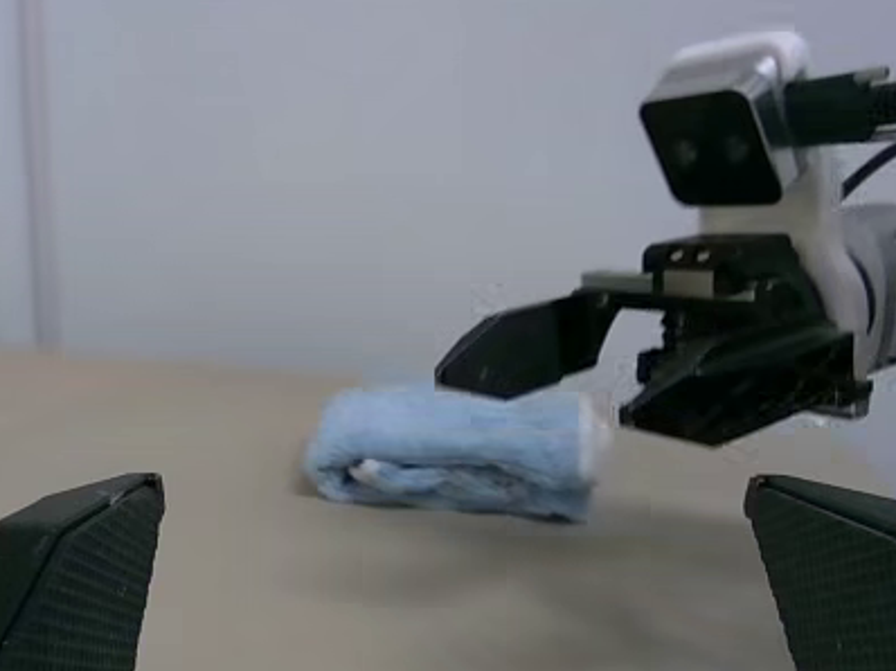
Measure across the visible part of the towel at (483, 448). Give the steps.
Actual size ~ 13.7 cm
Edge pixels: (316, 435), (594, 458)
Size in the image = sqrt((594 - 316)**2 + (458 - 435)**2) = 279 px
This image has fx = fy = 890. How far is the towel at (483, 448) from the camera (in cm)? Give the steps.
Depth = focal length * actual size / size in the image = 890 * 13.7 / 279 = 43.7 cm
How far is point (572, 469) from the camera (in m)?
0.416
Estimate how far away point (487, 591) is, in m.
0.361
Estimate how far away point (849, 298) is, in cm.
28.6
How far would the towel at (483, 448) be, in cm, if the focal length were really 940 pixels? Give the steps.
Depth = focal length * actual size / size in the image = 940 * 13.7 / 279 = 46.2 cm
